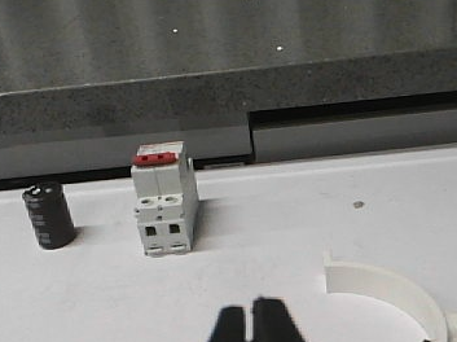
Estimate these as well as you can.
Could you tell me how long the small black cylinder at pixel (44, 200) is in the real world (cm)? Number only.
5.3
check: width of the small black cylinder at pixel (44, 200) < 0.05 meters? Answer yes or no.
Yes
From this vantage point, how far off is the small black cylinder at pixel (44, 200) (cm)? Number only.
48.9
